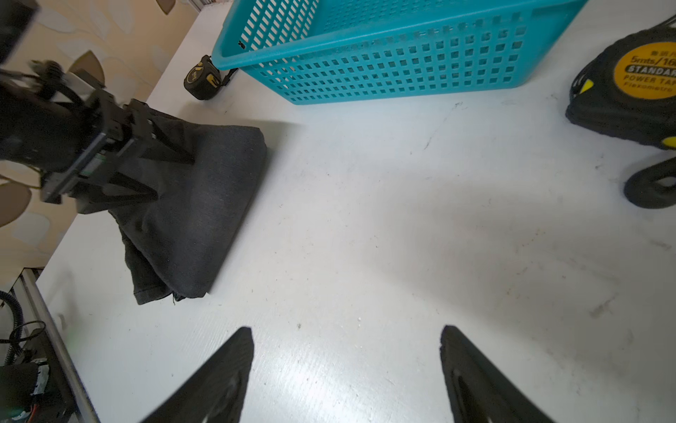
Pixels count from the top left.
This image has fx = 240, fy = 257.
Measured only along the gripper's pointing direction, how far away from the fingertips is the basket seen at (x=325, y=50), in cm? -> The axial distance from the jaws to the basket seen at (x=325, y=50) is 18 centimetres.
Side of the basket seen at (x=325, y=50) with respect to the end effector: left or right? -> Aligning the TCP with the basket seen at (x=325, y=50) requires a shift to the left.
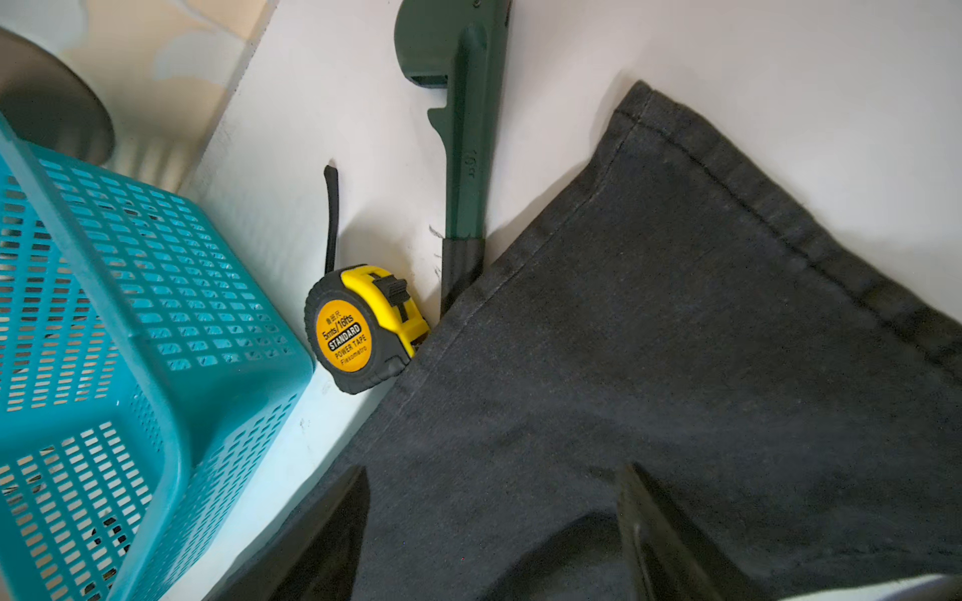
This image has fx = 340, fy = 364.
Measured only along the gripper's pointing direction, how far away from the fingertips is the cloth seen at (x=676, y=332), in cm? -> The axial distance from the jaws to the cloth seen at (x=676, y=332) is 6 centimetres.
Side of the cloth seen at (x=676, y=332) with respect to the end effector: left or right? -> Aligning the TCP with the cloth seen at (x=676, y=332) requires a shift to the right.
